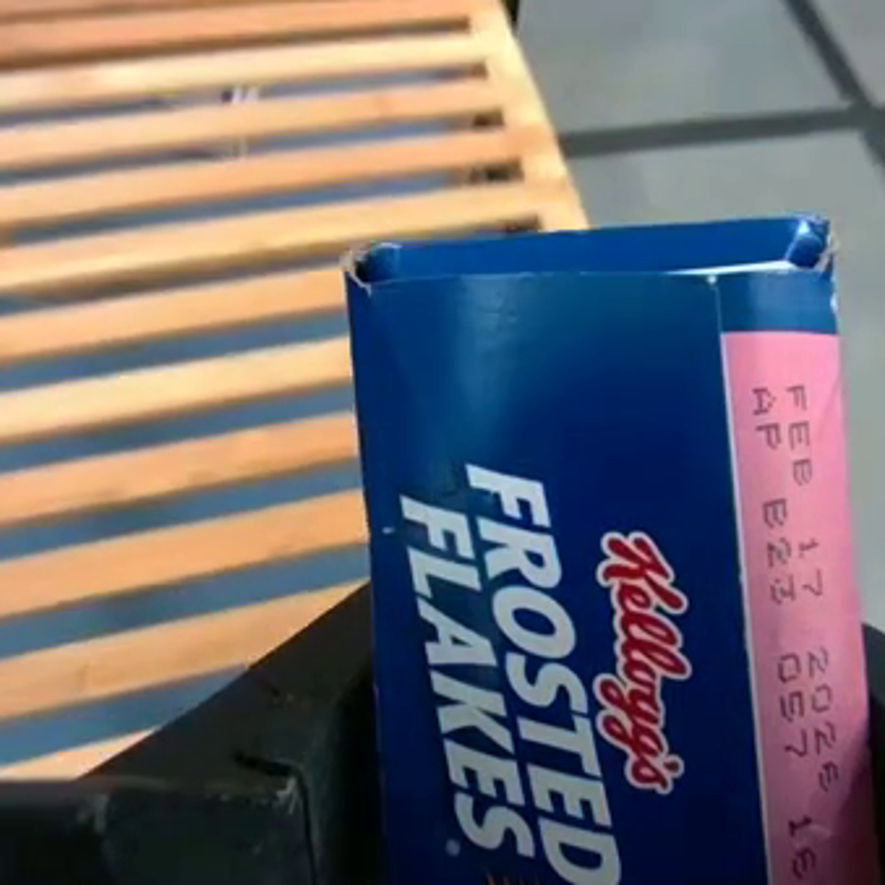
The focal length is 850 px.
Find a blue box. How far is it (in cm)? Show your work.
Location: (601, 588)
Opposite edges: (375, 607), (855, 576)
Size in pixels = sqrt((855 - 375)**2 + (607 - 576)**2) = 481 px
Real size ~ 3.8 cm
Distance from the camera = focal length * real size / size in pixels = 850 * 3.8 / 481 = 6.7 cm
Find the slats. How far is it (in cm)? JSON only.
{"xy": [100, 392], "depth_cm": 25.5}
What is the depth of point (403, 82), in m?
0.33
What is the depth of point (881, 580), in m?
1.33
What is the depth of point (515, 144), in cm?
31.8
